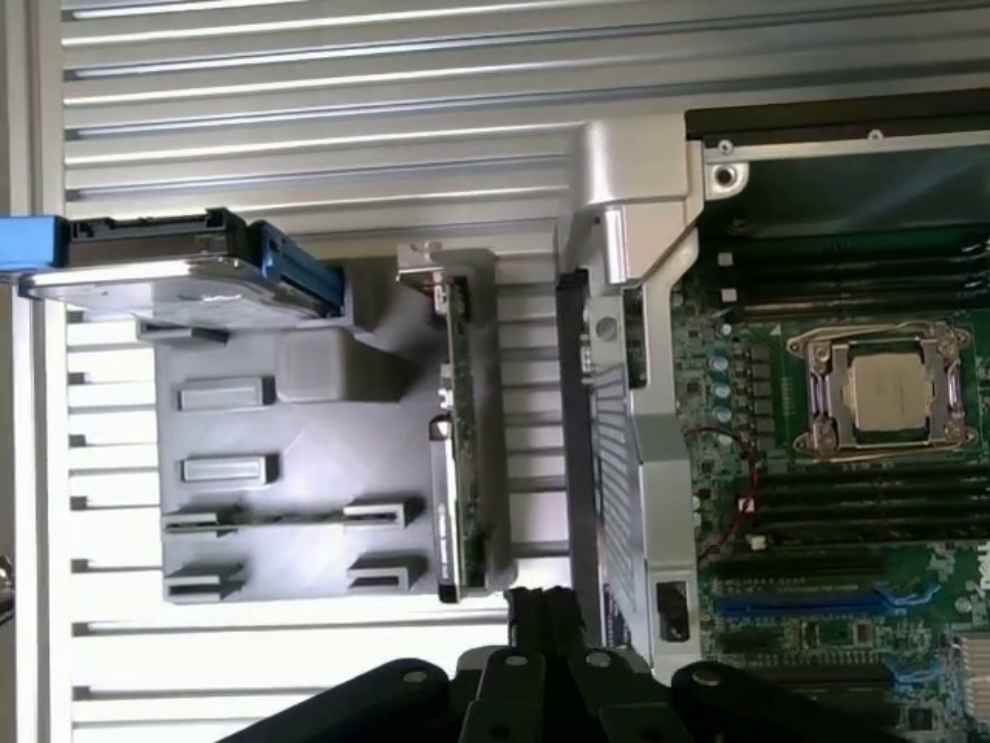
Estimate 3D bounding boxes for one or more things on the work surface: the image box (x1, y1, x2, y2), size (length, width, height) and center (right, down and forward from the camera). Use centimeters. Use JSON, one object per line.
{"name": "silver computer case", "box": [558, 115, 704, 680], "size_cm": [18.3, 4.5, 17.2], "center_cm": [5.4, 1.0, 28.7]}

